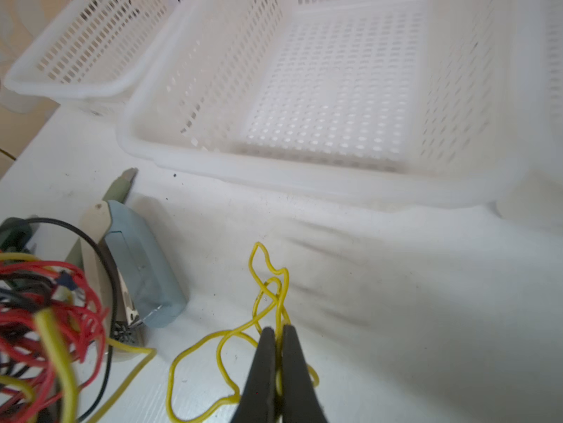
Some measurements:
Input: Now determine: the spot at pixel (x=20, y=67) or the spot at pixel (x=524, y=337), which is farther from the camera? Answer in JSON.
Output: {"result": "spot at pixel (x=20, y=67)"}
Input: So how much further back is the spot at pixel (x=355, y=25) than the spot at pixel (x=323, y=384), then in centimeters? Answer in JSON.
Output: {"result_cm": 13.2}
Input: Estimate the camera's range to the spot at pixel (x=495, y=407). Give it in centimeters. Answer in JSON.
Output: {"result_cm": 14.8}
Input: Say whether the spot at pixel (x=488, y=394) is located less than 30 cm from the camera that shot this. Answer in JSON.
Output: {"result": true}
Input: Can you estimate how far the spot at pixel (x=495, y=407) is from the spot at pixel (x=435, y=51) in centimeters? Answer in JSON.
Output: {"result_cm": 27.6}
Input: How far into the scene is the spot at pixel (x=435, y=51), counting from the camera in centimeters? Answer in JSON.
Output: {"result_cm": 23.5}
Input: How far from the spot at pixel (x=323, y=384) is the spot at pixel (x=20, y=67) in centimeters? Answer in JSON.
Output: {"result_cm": 50.2}
